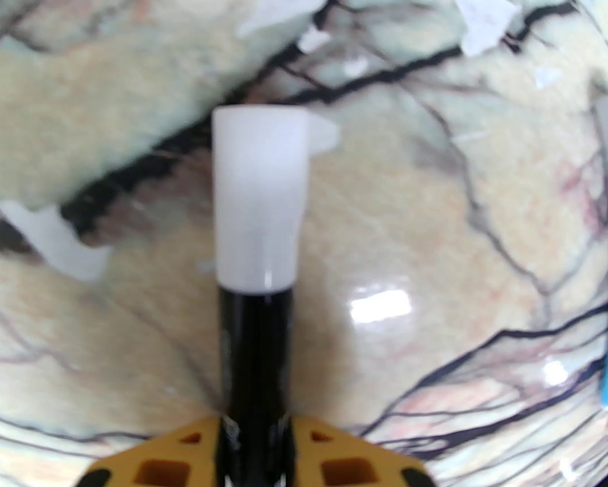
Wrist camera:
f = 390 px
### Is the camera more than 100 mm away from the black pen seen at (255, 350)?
no

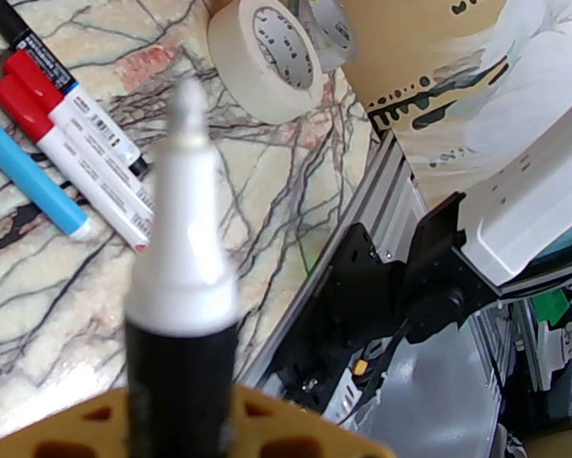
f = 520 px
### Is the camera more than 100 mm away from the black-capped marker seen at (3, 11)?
yes

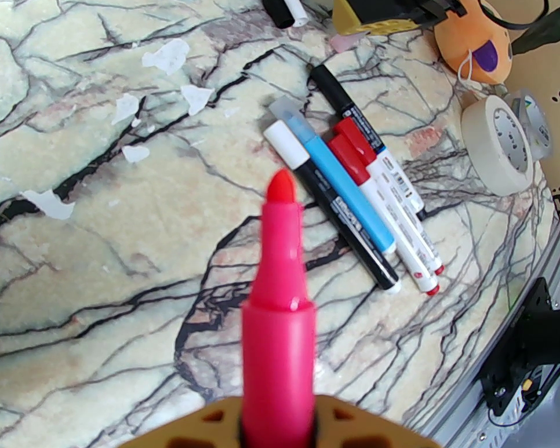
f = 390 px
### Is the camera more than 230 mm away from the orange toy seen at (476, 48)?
yes

